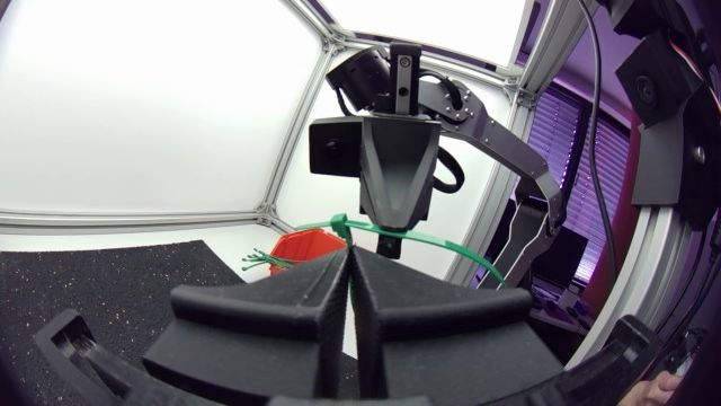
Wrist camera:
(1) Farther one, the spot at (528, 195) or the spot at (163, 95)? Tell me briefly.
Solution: The spot at (163, 95) lies farther out.
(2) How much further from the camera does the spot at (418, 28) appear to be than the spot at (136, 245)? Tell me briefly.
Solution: Approximately 20.7 cm.
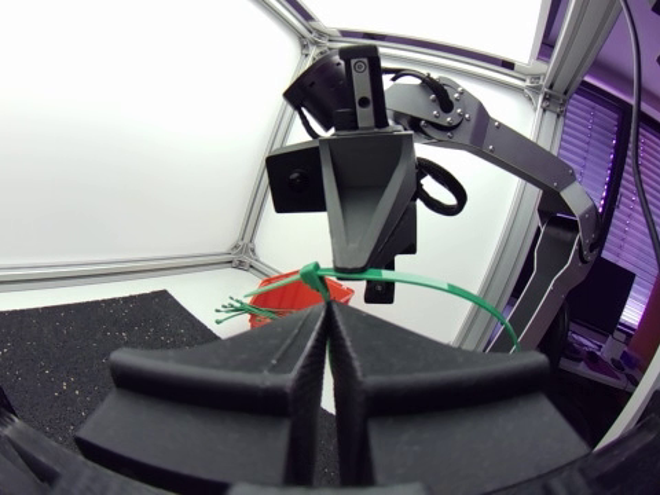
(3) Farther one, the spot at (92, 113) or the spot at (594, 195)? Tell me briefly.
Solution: The spot at (594, 195) lies farther out.
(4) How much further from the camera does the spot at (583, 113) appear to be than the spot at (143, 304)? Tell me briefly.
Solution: Approximately 122.3 cm.
